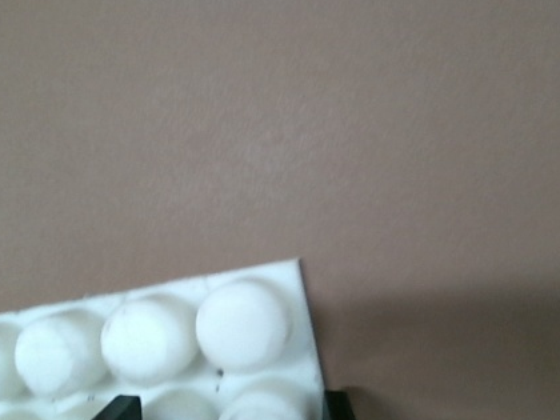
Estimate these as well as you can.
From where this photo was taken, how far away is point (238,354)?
0.145 m.

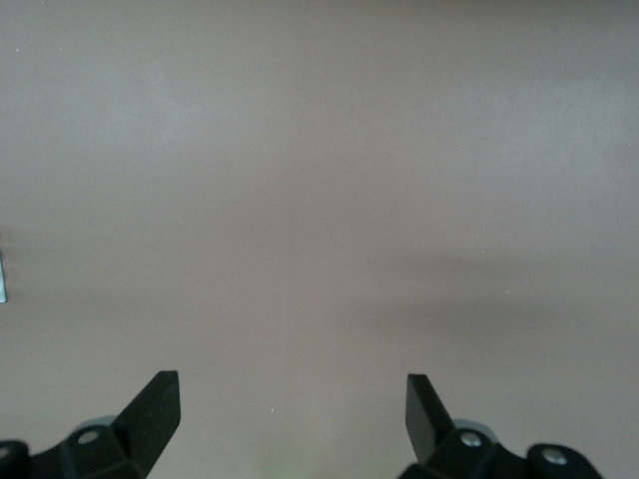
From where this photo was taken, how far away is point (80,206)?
0.569 m.

